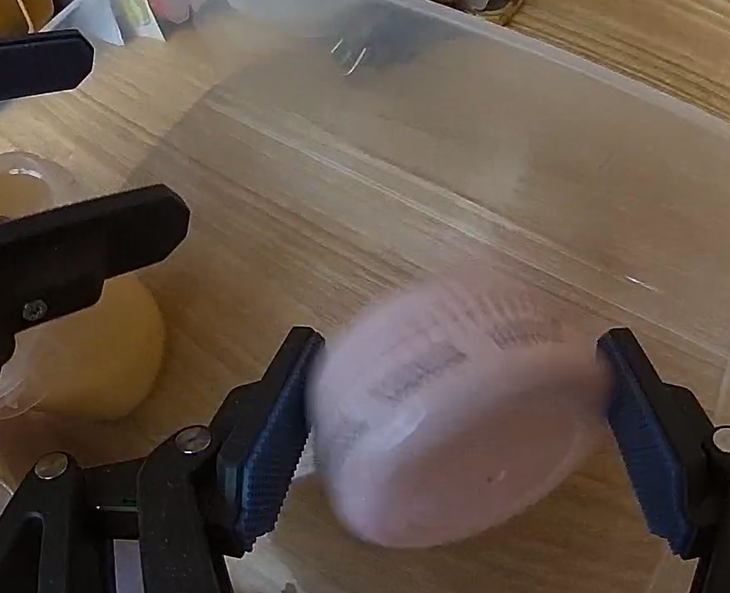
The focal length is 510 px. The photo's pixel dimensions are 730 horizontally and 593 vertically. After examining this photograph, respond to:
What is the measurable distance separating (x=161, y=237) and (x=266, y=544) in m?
0.093

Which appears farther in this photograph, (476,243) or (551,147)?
(476,243)

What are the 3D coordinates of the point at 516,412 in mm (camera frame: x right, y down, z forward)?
(24, 20, 81)

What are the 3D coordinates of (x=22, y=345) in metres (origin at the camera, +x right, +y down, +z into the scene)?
(-0.076, 0.014, 0.095)

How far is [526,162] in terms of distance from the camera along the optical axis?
0.142 metres

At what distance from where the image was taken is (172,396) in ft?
0.512

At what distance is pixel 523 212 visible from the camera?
0.162 metres

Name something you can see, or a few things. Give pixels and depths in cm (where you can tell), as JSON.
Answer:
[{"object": "clear plastic bin", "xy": [550, 75]}, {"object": "pink round jar", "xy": [459, 408], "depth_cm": 7.7}]

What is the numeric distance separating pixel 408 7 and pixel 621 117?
0.059 meters

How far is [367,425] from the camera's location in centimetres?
8.1

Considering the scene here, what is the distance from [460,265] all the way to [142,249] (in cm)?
10.0

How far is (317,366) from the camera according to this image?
10.0 centimetres

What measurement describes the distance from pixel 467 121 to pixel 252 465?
0.368 feet

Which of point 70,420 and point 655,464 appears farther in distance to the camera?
point 70,420

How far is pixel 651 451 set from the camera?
0.075m

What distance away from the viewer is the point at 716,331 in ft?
0.467

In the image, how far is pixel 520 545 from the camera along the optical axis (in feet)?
0.430

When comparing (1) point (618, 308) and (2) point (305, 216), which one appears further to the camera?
(2) point (305, 216)
